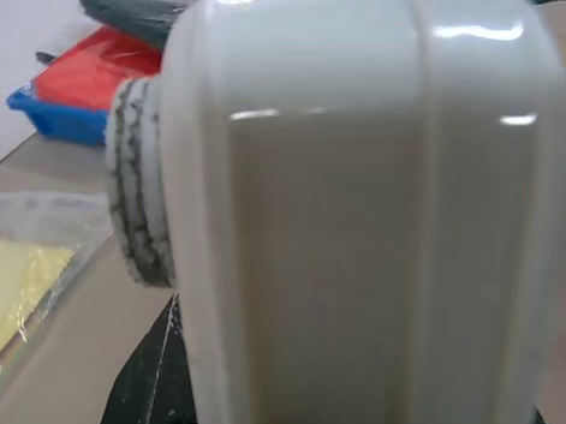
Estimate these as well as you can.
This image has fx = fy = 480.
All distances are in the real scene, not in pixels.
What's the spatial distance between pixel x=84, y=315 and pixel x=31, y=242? 5 inches.
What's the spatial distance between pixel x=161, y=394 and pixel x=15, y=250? 18 inches.
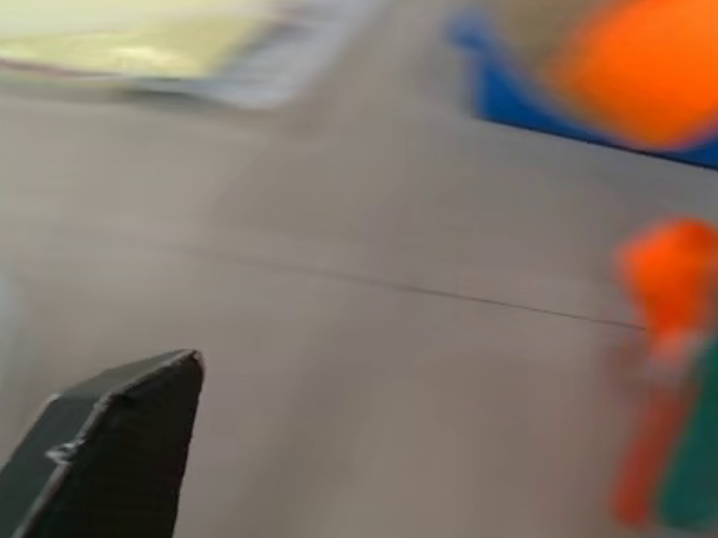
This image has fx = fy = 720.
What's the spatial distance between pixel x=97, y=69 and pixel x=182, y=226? 5 inches.
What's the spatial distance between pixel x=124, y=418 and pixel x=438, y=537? 4 inches.
